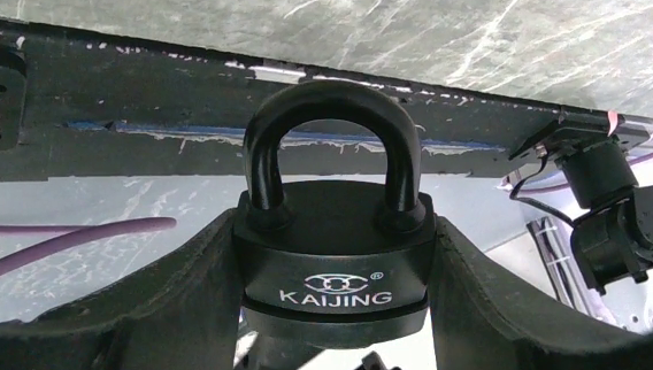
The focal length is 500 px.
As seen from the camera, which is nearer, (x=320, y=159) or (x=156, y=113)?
(x=156, y=113)

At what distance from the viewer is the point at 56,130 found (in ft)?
0.875

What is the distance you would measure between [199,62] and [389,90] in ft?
0.415

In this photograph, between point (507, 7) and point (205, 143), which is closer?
point (507, 7)

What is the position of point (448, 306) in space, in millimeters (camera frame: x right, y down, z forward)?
(27, 27, 109)

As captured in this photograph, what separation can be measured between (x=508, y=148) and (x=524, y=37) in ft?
0.613

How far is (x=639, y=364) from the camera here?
1.60 inches

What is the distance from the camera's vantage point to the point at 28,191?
31.7 cm

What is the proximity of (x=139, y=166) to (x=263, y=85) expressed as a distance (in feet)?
0.334

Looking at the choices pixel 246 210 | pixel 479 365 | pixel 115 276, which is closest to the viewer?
pixel 479 365

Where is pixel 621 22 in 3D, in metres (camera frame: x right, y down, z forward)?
(0.200, -0.110, 0.317)

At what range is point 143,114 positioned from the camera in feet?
0.913

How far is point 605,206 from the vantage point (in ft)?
1.589

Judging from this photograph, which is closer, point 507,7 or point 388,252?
point 388,252

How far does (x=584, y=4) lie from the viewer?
287mm

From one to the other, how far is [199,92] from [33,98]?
77 mm

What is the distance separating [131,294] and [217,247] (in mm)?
28

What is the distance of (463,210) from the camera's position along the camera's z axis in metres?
0.644

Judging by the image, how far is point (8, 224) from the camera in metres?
0.351

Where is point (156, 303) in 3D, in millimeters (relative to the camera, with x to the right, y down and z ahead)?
(-27, 19, 83)

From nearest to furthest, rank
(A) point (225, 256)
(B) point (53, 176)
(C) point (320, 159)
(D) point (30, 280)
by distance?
(A) point (225, 256), (B) point (53, 176), (C) point (320, 159), (D) point (30, 280)

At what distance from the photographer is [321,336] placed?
0.139m

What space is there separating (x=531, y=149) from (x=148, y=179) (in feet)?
1.150
